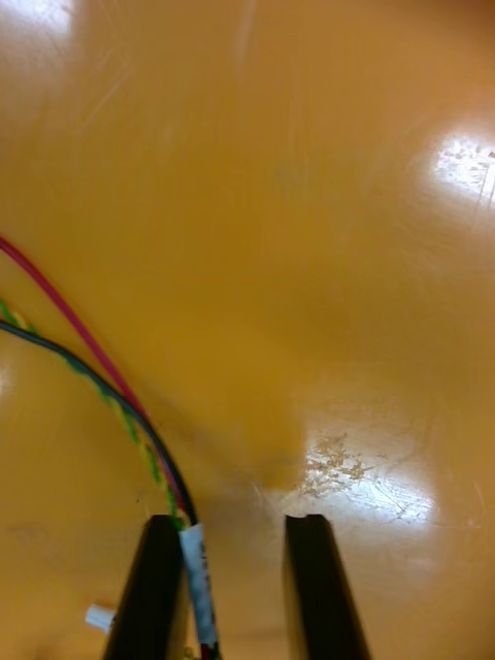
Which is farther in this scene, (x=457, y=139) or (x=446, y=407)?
(x=446, y=407)

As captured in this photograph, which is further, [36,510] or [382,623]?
[382,623]

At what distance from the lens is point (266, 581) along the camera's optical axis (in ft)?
0.423

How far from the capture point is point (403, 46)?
7.4 cm

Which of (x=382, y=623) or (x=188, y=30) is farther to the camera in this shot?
(x=382, y=623)

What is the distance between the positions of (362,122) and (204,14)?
3.4 centimetres

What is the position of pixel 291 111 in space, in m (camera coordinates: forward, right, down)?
(0.077, 0.010, -0.042)

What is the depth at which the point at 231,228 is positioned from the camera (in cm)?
8.6

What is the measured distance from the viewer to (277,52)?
0.073m

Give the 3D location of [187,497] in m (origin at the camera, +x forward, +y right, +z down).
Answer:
(0.113, -0.014, 0.047)

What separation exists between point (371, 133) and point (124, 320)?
65 millimetres

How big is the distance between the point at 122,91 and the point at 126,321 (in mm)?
46

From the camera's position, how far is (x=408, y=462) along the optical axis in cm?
11.3

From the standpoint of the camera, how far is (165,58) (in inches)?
2.87

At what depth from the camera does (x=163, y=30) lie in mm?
71

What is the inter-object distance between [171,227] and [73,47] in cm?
3.5

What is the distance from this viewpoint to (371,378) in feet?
0.333
